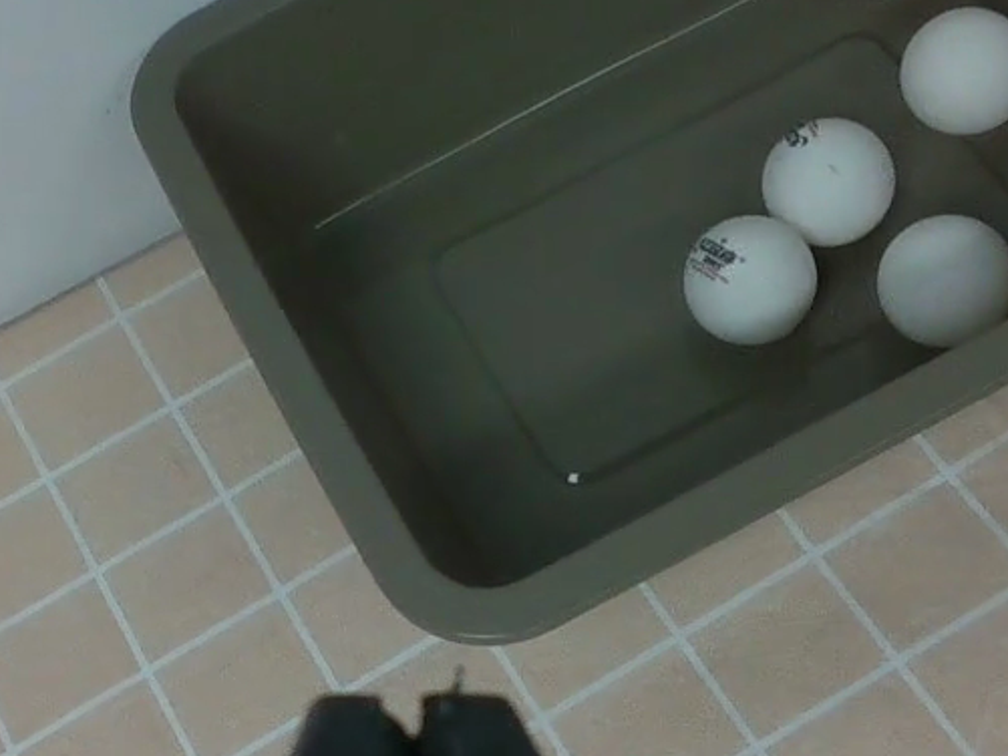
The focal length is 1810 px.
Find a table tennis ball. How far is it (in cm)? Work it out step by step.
Location: (823, 179)
Edge pixels: (784, 136), (874, 226)
Size in pixels = √((874 − 784)² + (226 − 136)²) = 127 px
True size ≈ 3.9 cm
Distance from the camera = focal length × true size ÷ size in pixels = 1810 × 3.9 ÷ 127 = 55.6 cm
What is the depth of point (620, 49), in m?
0.629
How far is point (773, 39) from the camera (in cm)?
62.6
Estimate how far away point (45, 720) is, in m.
0.565
